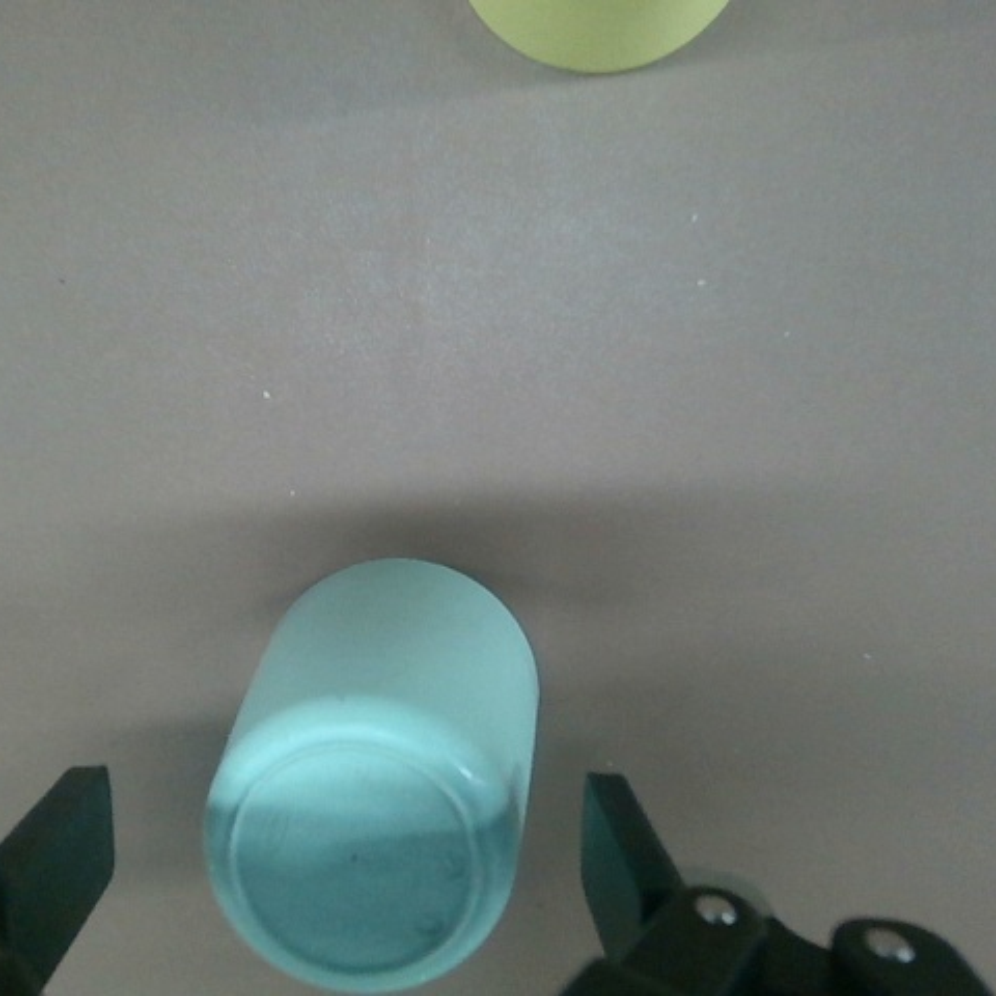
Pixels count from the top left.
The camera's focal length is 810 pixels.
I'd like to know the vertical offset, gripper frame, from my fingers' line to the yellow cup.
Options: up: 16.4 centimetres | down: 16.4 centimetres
up: 16.4 centimetres
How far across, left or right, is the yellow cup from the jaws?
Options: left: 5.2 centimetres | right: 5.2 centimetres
right: 5.2 centimetres
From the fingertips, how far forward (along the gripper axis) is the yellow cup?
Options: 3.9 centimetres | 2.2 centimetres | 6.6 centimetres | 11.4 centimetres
3.9 centimetres
